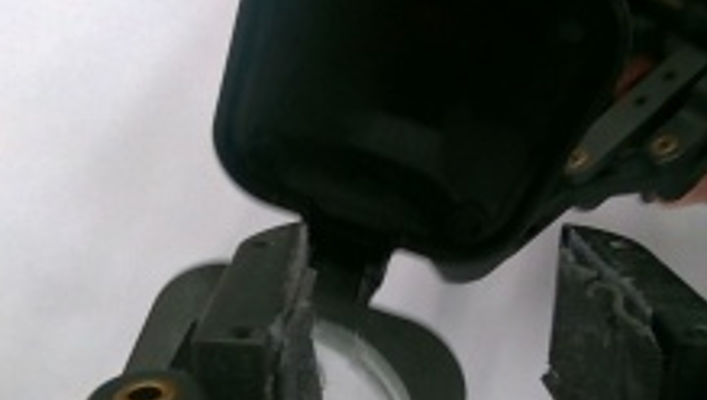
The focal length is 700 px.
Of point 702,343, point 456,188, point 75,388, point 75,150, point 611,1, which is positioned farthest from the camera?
point 75,150

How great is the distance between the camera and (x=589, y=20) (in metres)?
0.136

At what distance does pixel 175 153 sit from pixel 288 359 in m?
0.212

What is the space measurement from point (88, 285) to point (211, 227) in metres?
0.050

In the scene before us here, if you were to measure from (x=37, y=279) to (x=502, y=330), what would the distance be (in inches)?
6.70

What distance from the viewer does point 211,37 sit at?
1.080ft

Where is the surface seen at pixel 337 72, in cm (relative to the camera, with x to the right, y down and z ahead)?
(-0.3, -2.6, 14.7)

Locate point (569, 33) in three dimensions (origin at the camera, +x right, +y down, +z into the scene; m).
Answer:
(0.041, -0.032, 0.137)

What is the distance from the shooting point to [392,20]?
14.0 centimetres

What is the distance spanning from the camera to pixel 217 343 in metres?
0.075

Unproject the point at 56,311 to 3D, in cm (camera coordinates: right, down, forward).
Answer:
(-9.8, 3.7, 22.9)

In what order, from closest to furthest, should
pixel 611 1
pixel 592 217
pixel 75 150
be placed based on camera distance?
pixel 611 1 < pixel 75 150 < pixel 592 217

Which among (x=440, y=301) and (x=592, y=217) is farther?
(x=592, y=217)

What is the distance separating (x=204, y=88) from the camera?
30.8 centimetres

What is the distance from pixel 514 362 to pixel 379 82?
0.155 m

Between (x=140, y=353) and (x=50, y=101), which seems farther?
(x=50, y=101)

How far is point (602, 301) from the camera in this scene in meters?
0.093

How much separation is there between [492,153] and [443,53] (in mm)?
24

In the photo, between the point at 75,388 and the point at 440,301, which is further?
the point at 440,301

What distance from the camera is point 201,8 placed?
0.340 meters

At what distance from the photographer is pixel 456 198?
0.158 meters

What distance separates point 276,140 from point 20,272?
128 millimetres

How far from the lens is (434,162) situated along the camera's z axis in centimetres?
15.4
